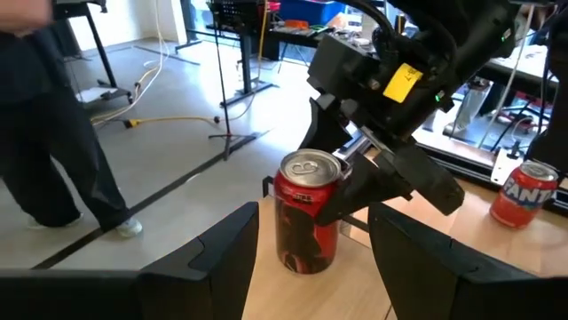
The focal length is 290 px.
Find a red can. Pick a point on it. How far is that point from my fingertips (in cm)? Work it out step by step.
Where the fingertips would meet: pixel (313, 213), depth: about 11.0 cm
Red can: pixel (531, 183), depth: about 48.9 cm
Ahead = object depth - fingertip depth = 48.9 - 11.0 = 37.9 cm
Right of the fingertips: about 41.1 cm
Down from the fingertips: about 1.6 cm
Distance = sqrt(ahead^2 + right^2 + down^2) = sqrt(37.9^2 + 41.1^2 + 1.6^2) = 55.9 cm
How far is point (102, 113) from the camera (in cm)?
280.0
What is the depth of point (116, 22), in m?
4.047
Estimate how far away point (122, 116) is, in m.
2.748
